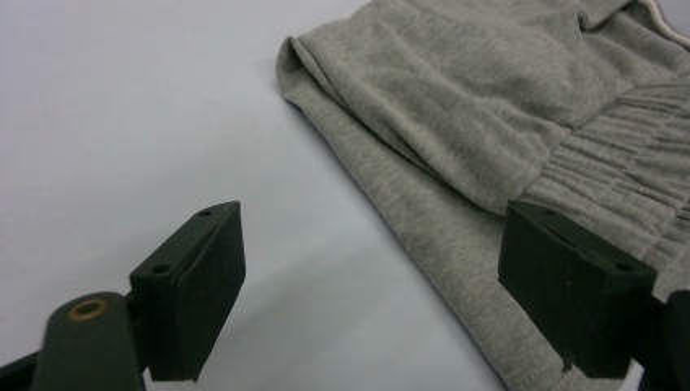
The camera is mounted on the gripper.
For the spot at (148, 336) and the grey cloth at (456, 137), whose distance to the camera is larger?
grey cloth at (456, 137)
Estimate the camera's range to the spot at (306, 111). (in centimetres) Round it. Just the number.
17
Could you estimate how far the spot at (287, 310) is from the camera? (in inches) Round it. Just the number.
5
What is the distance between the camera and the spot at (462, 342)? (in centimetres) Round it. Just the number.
13
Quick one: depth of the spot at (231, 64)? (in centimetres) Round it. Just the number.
19
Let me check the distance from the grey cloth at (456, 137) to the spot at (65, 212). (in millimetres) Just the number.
156
